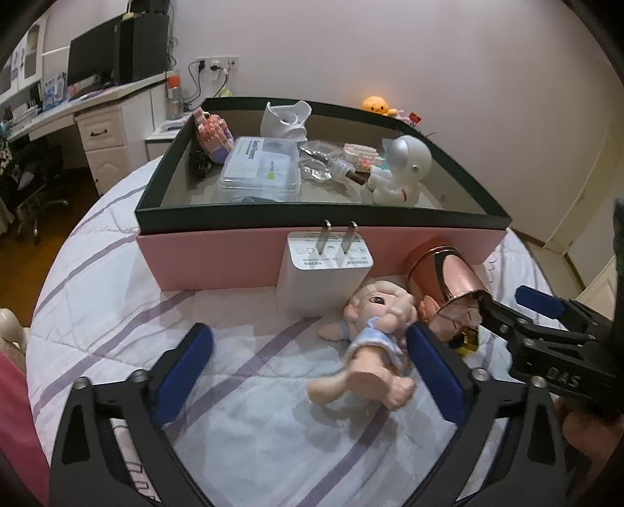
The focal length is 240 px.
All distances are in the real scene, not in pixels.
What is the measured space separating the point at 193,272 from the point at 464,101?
65.52 inches

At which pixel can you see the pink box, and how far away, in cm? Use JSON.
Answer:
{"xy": [218, 257], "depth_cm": 11.5}

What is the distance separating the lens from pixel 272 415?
92mm

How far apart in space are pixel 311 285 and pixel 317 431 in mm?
71

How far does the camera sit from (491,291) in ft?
0.563

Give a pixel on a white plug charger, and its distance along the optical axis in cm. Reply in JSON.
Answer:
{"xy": [324, 273], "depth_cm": 10.4}

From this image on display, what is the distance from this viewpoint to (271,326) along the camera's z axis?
4.91 inches

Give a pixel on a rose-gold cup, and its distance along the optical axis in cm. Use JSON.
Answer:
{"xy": [449, 281], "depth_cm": 12.0}

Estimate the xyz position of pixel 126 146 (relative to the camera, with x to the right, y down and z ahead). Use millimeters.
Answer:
(-767, -468, 735)

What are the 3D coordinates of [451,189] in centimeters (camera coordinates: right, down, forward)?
(16.3, -7.5, 22.7)

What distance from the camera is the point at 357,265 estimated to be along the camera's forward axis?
0.107 metres

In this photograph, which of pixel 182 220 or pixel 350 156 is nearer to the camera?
pixel 182 220

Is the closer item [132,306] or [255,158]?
[132,306]

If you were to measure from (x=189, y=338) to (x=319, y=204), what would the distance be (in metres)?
0.083

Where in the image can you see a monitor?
(94, 62)

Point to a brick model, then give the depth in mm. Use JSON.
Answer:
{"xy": [213, 137], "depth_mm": 186}

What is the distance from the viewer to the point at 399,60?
891 millimetres

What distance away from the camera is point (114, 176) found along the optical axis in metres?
0.822

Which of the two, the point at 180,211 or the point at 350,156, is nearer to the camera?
the point at 180,211

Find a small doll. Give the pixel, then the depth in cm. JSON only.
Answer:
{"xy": [374, 343], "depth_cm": 9.1}

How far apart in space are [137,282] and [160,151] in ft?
3.645

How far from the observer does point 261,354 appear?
11.2 centimetres

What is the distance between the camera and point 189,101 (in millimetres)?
1039
